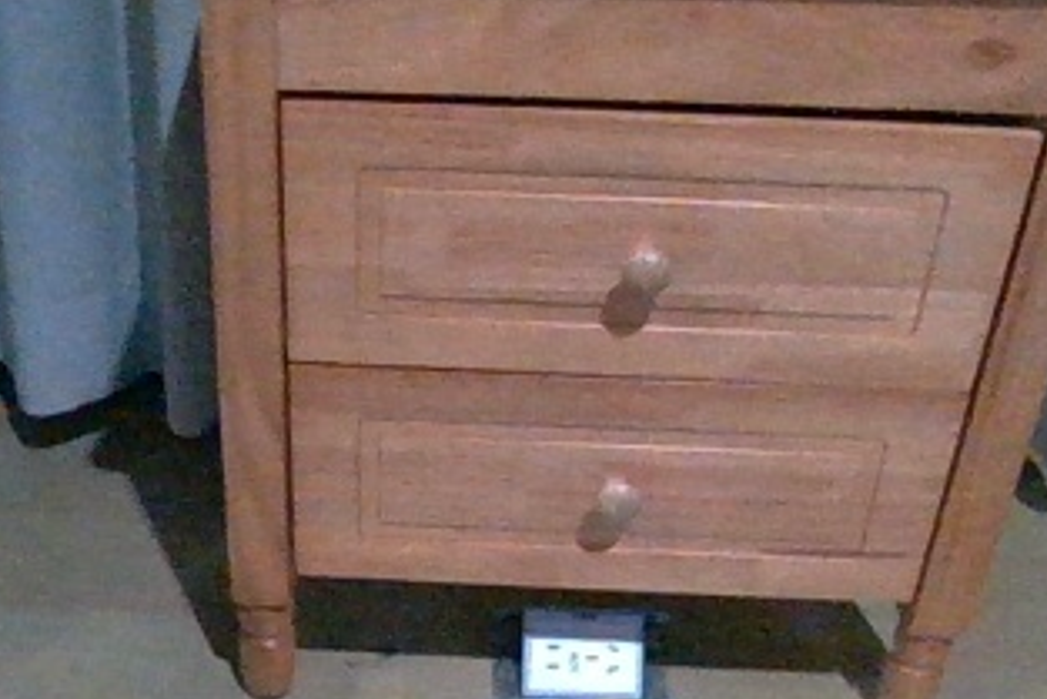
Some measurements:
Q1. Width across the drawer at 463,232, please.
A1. approximately 5 inches

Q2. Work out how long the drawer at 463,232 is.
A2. approximately 14 inches

